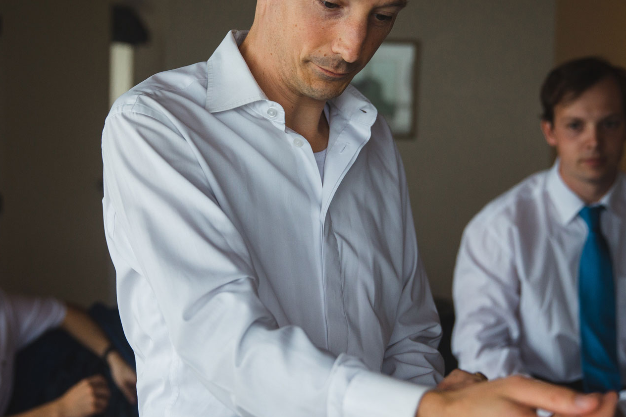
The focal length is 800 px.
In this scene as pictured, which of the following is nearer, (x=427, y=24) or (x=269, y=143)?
(x=269, y=143)

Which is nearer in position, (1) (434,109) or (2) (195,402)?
(2) (195,402)

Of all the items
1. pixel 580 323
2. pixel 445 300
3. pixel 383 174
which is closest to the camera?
pixel 383 174

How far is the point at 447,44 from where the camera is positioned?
4879 mm

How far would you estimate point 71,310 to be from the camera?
10.6 ft

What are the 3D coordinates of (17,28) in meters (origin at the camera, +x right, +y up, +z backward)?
(-1.98, 1.21, -5.29)

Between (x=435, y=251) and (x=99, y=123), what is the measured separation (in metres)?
2.40

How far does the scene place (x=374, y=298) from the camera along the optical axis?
1.40 m

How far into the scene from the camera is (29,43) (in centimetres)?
525

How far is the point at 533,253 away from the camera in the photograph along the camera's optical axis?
8.59 feet

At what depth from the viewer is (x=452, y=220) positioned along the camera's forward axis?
5003 millimetres

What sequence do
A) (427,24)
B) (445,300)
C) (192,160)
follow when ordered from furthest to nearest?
1. (427,24)
2. (445,300)
3. (192,160)

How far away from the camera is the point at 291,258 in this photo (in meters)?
1.31

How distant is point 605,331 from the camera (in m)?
2.54

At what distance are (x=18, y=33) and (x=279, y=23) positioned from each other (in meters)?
4.48

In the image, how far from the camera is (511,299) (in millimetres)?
2592

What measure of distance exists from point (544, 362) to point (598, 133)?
0.76m

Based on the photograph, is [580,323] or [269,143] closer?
[269,143]

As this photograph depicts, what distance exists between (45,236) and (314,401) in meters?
4.69

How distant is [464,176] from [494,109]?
445 millimetres

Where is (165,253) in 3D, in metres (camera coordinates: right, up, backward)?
(-0.20, -0.06, -1.10)

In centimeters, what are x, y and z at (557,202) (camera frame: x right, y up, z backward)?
(81, 2, -267)

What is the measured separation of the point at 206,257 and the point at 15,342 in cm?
223
